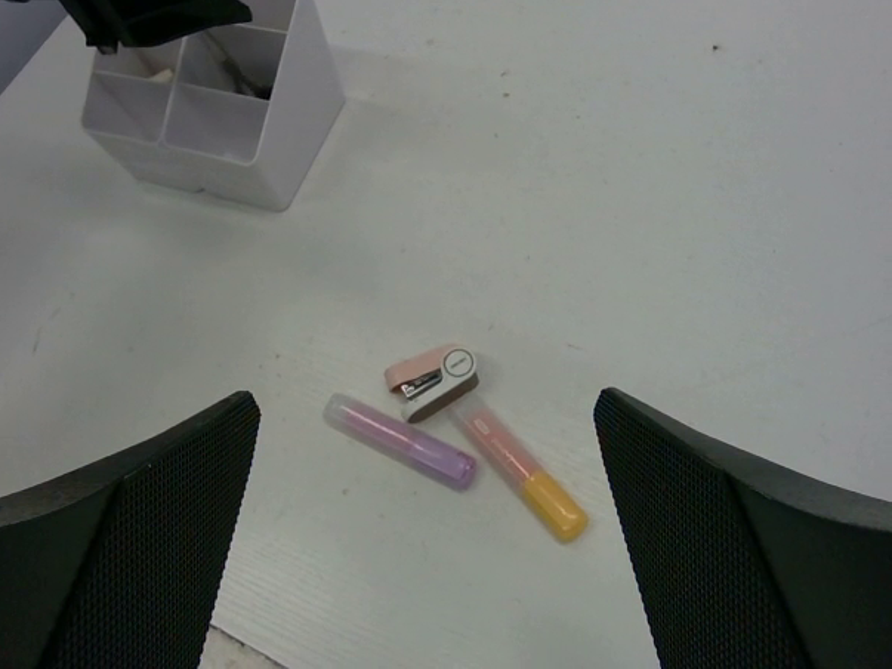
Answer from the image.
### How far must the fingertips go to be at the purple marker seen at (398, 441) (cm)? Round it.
27 cm

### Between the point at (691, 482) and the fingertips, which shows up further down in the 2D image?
The point at (691, 482)

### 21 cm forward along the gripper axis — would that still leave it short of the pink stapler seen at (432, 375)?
Nope

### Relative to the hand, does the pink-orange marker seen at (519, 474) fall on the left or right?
Right

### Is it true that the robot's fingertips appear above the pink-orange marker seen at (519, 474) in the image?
Yep

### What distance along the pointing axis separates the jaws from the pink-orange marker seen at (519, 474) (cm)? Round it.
9 cm

